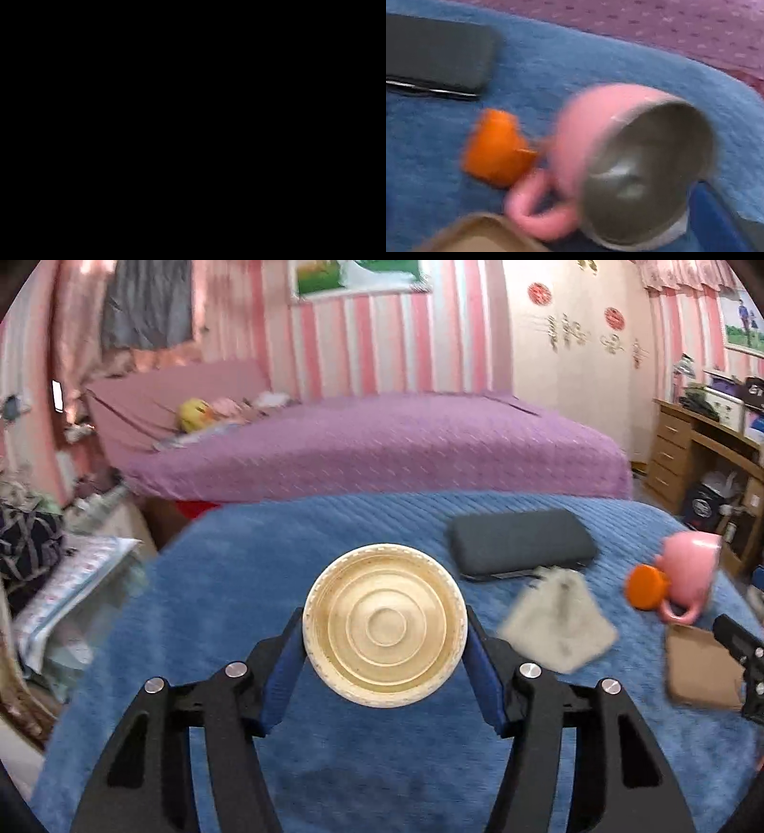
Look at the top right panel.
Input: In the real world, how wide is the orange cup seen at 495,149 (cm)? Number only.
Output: 3.8
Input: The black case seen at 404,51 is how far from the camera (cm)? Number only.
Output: 28.5
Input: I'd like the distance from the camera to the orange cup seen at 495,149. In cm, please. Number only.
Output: 19.8
